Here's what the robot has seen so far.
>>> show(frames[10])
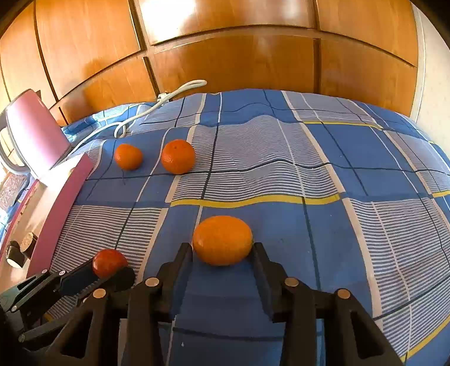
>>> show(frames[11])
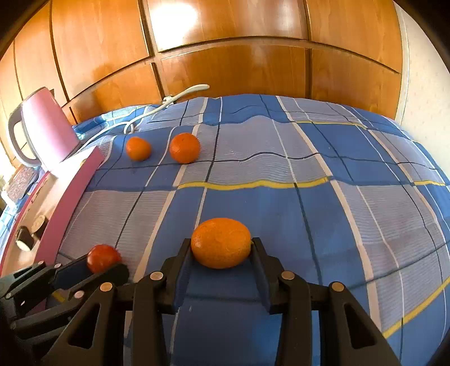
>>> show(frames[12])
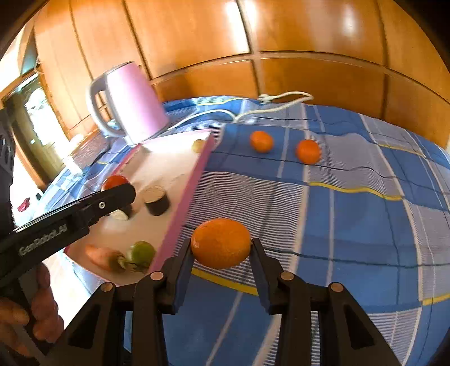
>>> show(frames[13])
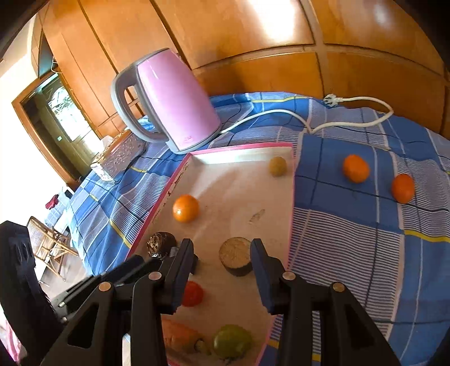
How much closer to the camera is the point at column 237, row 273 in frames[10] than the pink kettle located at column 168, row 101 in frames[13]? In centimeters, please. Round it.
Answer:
18 centimeters
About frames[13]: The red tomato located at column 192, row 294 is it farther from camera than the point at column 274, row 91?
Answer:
nope
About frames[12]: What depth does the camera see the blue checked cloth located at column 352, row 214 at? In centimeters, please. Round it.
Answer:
16 centimeters
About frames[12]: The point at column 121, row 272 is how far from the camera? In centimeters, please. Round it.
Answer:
17 centimeters
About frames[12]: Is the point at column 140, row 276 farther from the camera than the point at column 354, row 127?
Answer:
nope
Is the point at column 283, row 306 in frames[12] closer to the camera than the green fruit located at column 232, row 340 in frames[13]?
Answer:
yep
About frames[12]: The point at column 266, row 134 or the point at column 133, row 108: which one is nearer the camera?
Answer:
the point at column 266, row 134
